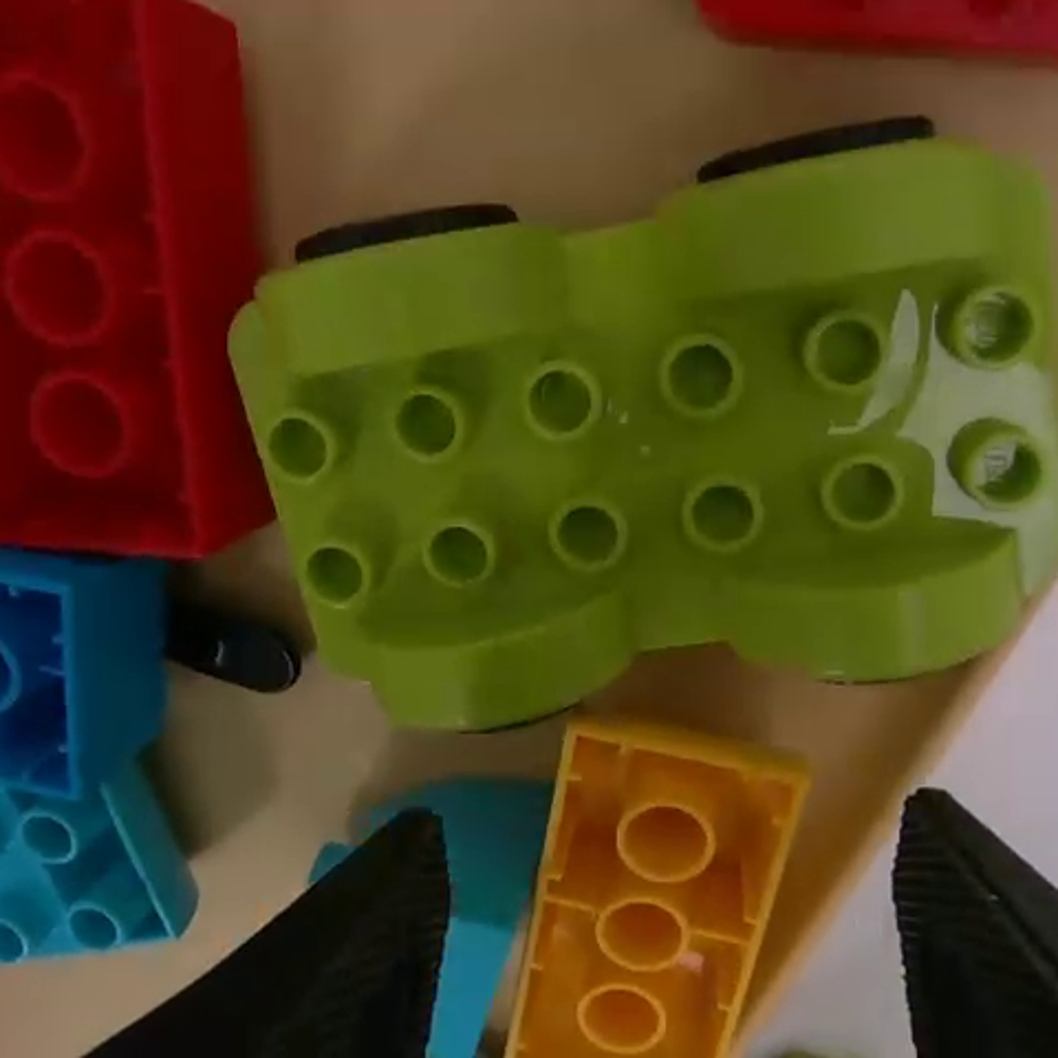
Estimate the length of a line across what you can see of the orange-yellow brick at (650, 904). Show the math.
Real size ≈ 3.1 cm
Opposite edges: (535, 883), (763, 926)
Size in pixels = √((763 - 535)² + (926 - 883)²) = 232 px
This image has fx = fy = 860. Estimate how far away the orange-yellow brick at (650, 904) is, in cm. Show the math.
Distance = focal length × real size / size in pixels = 860 × 3.1 / 232 = 11.5 cm
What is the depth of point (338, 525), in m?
0.106
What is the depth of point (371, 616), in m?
0.108
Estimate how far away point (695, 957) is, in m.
0.125
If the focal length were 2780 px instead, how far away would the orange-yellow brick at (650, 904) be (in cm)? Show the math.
Distance = focal length × real size / size in pixels = 2780 × 3.1 / 232 = 37.1 cm
